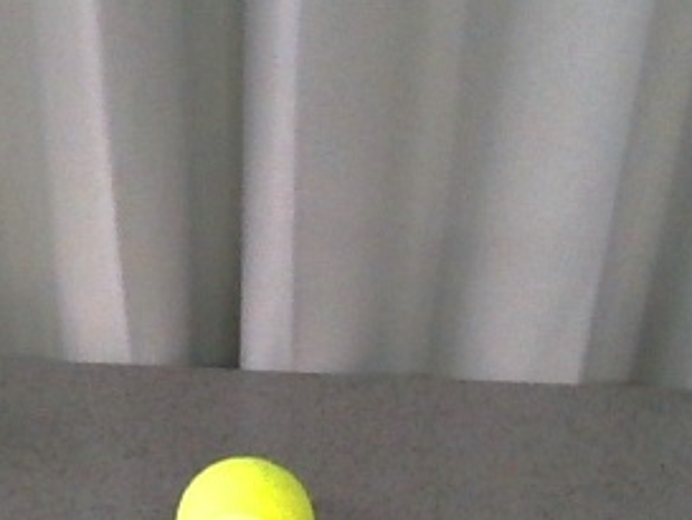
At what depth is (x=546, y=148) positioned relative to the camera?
0.64 meters

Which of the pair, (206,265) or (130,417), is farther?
(206,265)

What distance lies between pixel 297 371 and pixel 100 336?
139mm

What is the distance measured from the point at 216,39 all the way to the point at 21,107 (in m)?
0.13

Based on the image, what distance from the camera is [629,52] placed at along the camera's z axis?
60.6 cm

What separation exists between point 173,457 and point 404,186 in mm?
225

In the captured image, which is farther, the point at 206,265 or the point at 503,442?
the point at 206,265

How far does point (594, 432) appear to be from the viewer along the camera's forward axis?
25.56 inches

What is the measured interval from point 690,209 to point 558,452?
187mm

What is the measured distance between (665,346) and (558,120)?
20.0 centimetres

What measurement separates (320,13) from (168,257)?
0.617 ft

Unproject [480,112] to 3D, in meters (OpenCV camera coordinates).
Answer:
(0.080, -0.087, 0.638)

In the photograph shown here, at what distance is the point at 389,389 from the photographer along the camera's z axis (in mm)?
683

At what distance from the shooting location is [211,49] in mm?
625

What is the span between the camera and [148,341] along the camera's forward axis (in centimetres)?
68.7

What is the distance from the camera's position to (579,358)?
0.70 metres

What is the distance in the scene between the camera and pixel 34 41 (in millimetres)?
606

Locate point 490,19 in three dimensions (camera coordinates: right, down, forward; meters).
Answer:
(0.081, -0.137, 0.613)

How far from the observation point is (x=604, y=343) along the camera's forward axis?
0.72 meters

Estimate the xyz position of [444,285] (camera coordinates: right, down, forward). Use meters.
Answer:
(0.065, 0.018, 0.696)
